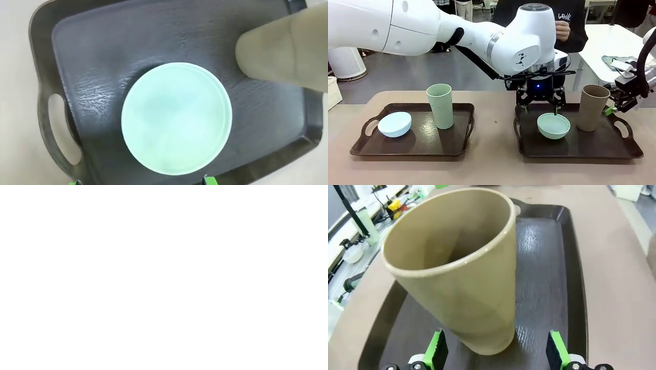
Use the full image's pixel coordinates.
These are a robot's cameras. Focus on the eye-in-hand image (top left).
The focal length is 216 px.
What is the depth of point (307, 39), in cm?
13.3
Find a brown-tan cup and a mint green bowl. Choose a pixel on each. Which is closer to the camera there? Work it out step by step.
Brown-tan cup: pixel (292, 52), depth ~ 15.5 cm
Mint green bowl: pixel (177, 117), depth ~ 21.8 cm
Comparison: 15.5 < 21.8
Closer to the camera: brown-tan cup
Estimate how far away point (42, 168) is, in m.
0.25
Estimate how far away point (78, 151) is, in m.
0.25
